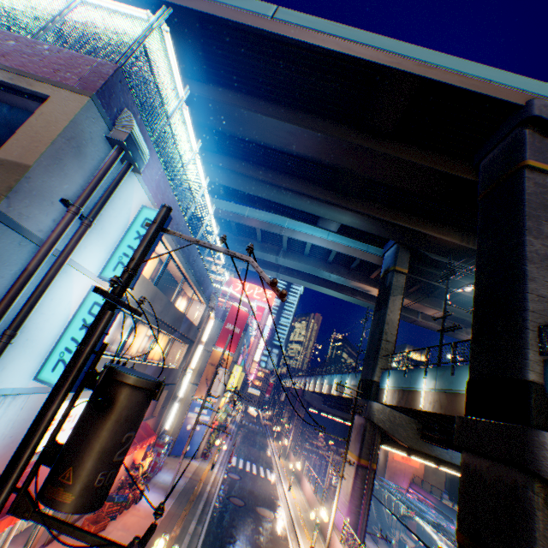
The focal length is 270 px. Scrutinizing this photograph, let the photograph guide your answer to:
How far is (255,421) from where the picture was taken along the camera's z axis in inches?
2381

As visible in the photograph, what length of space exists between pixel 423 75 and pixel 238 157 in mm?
16026

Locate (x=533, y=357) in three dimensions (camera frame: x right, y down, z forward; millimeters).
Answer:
(9815, 3164, 10383)

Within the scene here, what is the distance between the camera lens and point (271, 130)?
799 inches

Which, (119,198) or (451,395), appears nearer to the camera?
(119,198)

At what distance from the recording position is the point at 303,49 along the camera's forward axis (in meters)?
16.6

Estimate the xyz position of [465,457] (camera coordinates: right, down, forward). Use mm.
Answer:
(7945, 7625, 11375)

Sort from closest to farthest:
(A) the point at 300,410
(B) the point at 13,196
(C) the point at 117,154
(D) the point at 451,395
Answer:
(B) the point at 13,196 < (C) the point at 117,154 < (D) the point at 451,395 < (A) the point at 300,410

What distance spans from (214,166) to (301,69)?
1171 centimetres

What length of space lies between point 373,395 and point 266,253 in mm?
21148

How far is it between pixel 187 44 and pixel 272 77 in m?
5.96

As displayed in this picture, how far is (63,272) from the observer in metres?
6.39

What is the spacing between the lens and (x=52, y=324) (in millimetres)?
6578

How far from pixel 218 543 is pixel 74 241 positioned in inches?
655

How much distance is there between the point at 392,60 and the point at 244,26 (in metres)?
8.90

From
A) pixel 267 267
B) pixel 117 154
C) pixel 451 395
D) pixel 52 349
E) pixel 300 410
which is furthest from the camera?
pixel 300 410

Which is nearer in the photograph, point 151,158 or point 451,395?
point 151,158

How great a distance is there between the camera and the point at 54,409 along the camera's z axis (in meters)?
3.71

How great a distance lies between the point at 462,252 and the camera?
83.4 ft

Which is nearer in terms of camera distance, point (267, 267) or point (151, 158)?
point (151, 158)

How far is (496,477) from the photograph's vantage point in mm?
9828

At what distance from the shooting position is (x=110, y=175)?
6.79 meters

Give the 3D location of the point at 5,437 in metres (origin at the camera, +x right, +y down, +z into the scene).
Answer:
(-6.20, 3.77, 6.33)
